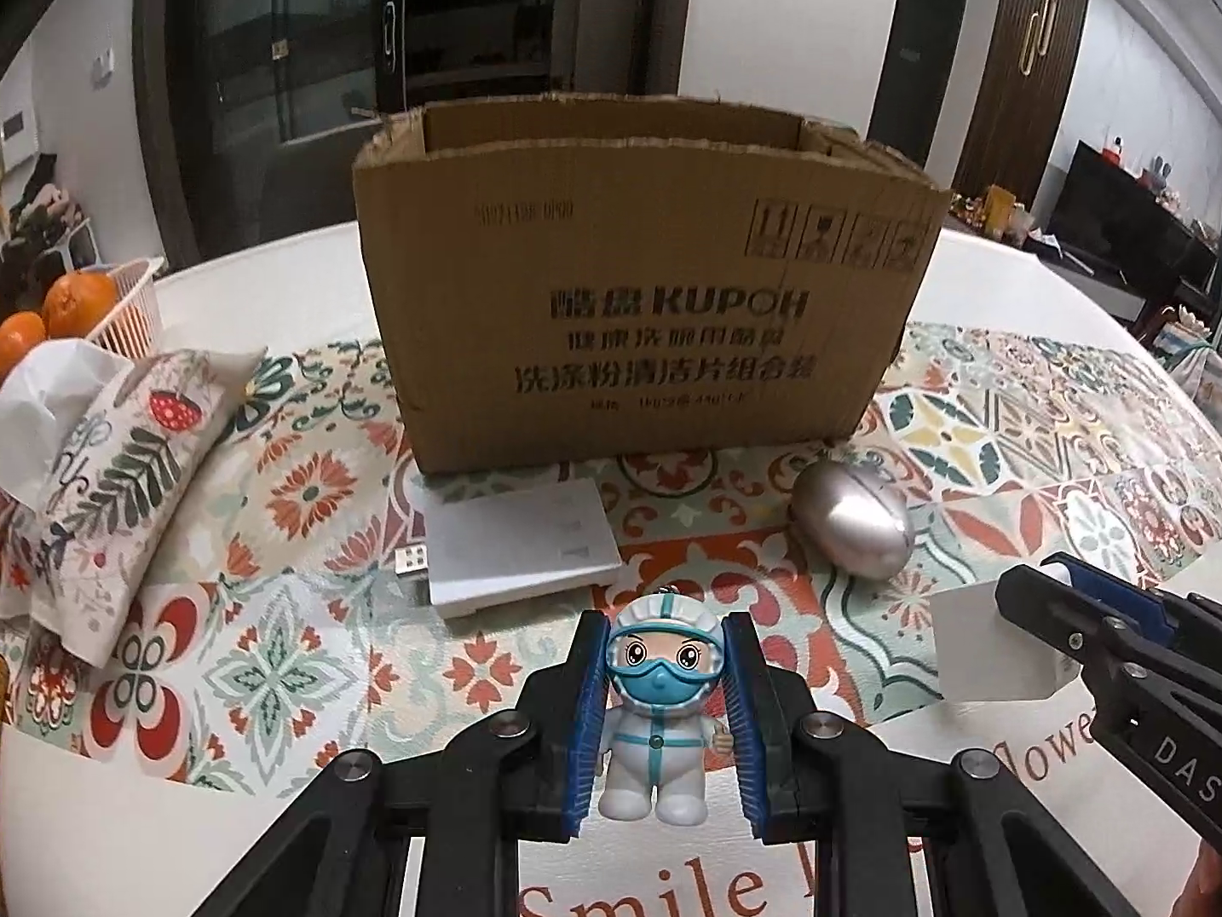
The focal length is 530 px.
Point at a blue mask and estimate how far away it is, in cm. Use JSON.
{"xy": [659, 680], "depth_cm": 9.7}
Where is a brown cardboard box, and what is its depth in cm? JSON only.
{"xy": [592, 276], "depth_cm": 17.1}
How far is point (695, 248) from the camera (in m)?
0.170
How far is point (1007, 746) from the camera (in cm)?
16.8
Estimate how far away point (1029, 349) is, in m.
0.410
